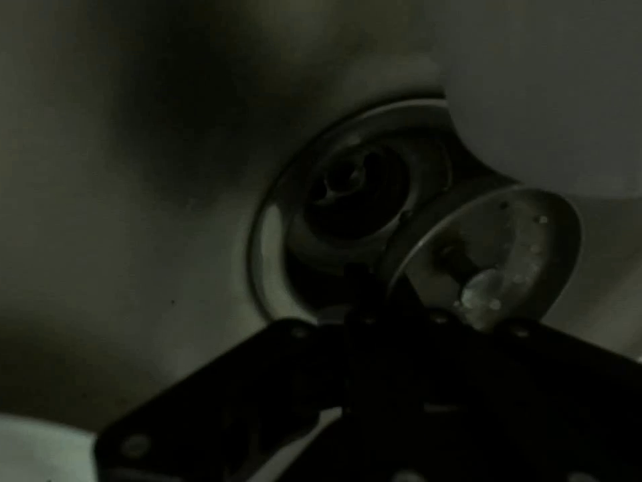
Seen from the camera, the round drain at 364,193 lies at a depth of 174 mm.
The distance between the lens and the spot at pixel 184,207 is 150 mm.
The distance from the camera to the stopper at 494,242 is 178 mm.
